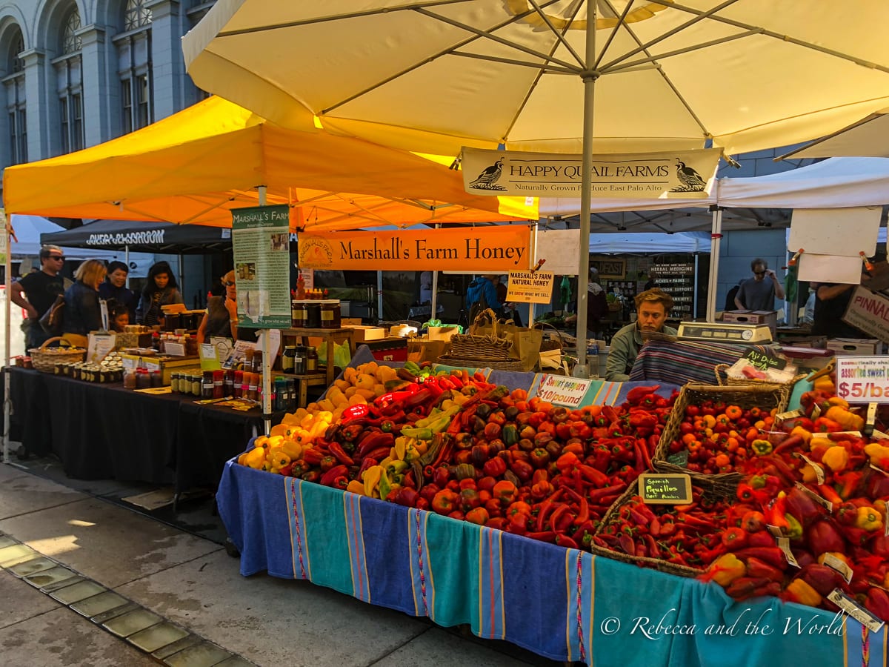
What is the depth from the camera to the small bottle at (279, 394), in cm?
460.5
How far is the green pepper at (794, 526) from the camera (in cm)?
226.2
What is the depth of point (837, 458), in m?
2.47
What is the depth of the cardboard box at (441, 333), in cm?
711.7
